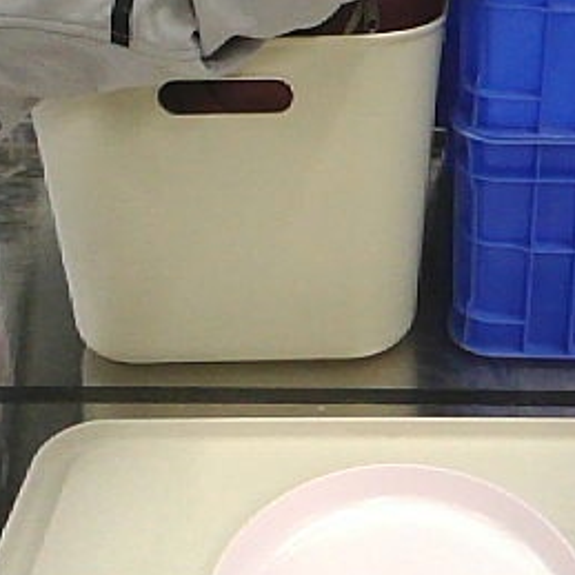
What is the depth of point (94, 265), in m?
0.68
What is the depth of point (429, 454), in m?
0.64
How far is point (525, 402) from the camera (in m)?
0.69
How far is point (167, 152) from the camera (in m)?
0.64
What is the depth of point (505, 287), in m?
0.70
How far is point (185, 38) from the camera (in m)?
0.52
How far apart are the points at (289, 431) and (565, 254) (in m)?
0.20
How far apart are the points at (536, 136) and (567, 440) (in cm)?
18.1
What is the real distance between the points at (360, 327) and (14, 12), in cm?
30.1
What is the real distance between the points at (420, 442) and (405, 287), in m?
0.10
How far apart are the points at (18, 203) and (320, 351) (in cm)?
35.1
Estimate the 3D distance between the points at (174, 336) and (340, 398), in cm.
11.7
